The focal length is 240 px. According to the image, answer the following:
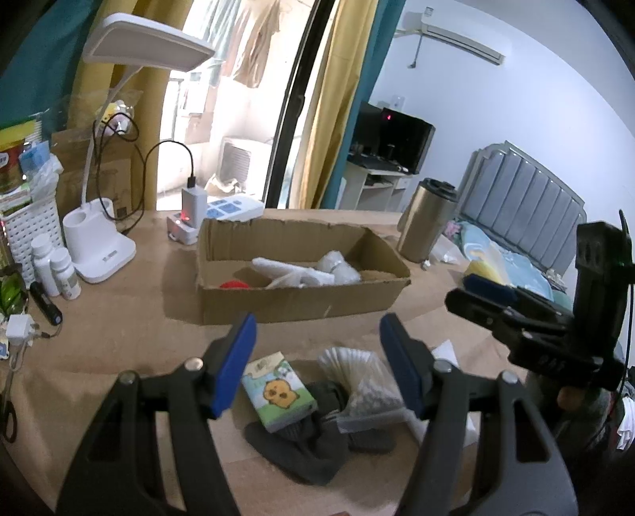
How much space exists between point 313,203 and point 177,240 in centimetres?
87.7

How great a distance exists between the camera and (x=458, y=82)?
1452mm

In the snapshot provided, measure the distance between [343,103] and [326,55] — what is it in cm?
24.5

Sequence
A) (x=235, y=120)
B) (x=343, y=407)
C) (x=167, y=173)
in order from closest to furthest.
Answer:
(x=343, y=407)
(x=167, y=173)
(x=235, y=120)

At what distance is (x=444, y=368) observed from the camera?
0.234 feet

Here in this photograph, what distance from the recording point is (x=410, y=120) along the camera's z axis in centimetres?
159.5

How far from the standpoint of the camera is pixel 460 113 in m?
1.575

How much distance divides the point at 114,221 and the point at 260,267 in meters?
0.242

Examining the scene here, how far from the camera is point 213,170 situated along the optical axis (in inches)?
92.76

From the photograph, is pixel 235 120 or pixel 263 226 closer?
pixel 263 226

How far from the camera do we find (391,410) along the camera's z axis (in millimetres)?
182

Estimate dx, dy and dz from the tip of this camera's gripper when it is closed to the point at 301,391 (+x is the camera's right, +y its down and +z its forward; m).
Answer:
(-0.012, 0.074, 0.043)

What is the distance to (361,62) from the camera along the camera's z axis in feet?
2.732

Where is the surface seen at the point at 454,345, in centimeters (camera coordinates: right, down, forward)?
(20.6, 13.4, 30.3)

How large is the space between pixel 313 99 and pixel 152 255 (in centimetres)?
95.1

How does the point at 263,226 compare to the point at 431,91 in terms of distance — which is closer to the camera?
the point at 263,226

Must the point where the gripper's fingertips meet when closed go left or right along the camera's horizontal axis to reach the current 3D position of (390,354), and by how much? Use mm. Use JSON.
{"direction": "right", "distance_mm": 33}

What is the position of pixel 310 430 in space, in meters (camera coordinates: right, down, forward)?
(-0.005, 0.146, 0.165)

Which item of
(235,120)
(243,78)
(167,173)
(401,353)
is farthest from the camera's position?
(235,120)

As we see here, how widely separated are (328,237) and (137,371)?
1.025ft

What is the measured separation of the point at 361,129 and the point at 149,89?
60.32 inches

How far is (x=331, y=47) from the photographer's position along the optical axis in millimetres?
716

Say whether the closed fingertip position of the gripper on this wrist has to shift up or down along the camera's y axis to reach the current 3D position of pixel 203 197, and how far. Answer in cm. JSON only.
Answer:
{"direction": "up", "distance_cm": 12.2}

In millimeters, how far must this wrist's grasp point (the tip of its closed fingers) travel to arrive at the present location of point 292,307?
132

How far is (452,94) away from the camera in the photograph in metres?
1.535

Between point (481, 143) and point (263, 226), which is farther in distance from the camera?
point (481, 143)

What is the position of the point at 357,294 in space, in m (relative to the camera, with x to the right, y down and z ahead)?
(0.049, 0.044, 0.278)
